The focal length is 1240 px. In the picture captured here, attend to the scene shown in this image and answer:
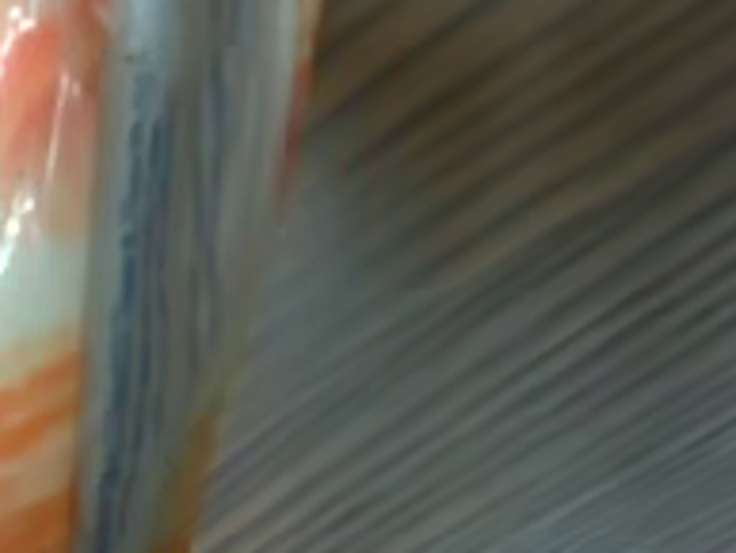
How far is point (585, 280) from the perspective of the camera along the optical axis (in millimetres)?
229

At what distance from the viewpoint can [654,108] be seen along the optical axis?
0.719 ft

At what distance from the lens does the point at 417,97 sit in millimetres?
220

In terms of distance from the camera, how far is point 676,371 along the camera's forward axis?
23.3 centimetres

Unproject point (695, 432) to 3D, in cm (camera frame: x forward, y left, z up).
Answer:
(23.6, -5.4, -2.7)

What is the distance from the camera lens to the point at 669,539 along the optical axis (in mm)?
243

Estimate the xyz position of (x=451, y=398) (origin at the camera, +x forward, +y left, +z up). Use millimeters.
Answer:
(237, -14, -22)

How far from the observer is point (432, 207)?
0.742 ft

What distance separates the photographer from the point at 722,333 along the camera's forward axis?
9.07 inches

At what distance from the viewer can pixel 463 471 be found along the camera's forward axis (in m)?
0.242

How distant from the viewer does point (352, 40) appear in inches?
8.57

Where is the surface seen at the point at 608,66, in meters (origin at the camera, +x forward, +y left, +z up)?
(0.217, -0.037, 0.034)
